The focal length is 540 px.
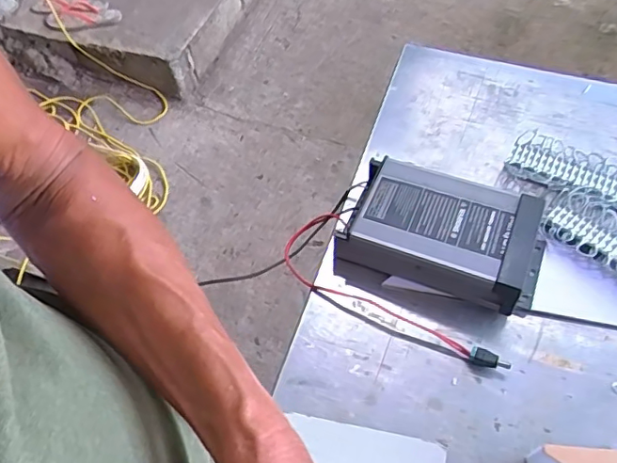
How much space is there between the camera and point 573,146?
0.613 metres

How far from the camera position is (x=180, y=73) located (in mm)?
1686

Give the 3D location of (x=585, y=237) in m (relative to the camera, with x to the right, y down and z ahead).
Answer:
(0.277, 0.006, 0.545)

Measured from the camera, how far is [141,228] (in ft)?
1.027

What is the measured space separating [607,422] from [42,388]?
433 millimetres

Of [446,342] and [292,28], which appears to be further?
[292,28]

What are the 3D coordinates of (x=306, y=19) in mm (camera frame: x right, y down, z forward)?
(-9, -774, 1985)

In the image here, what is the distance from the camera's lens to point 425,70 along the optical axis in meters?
0.720

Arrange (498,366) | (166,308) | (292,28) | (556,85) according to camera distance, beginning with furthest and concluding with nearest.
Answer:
(292,28) → (556,85) → (498,366) → (166,308)

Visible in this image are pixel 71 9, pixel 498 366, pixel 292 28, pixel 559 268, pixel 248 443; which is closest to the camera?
pixel 248 443

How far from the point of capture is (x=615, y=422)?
45.4 centimetres

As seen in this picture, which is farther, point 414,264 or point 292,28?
point 292,28

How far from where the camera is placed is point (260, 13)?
6.226 feet

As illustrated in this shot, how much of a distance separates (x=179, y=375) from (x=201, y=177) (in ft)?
4.458

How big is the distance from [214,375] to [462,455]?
10.60 inches

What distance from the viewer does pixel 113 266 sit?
30.2 cm

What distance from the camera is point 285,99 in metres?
1.799

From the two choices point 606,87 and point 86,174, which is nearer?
point 86,174

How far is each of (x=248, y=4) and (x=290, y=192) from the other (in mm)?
809

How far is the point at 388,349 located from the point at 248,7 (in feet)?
5.637

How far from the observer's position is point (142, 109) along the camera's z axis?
177.4cm

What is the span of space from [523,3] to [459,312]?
2372mm

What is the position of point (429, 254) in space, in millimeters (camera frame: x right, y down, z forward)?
(110, 21, 494)
